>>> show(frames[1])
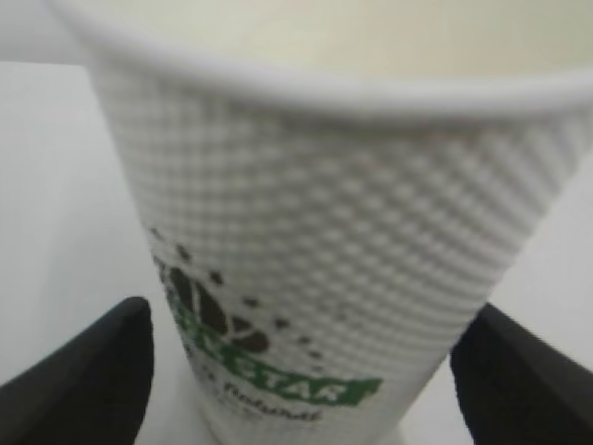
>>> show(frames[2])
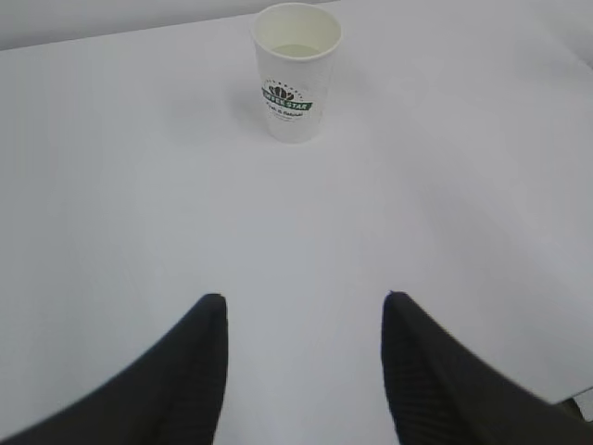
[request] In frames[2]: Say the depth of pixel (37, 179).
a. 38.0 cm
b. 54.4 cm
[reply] a.
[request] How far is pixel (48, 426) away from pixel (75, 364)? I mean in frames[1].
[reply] 1.3 cm
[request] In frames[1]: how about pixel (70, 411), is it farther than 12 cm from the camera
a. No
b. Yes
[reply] a.
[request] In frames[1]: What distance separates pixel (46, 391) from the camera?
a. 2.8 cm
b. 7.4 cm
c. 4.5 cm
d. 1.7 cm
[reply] b.
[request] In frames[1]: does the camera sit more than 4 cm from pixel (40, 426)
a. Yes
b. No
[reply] a.
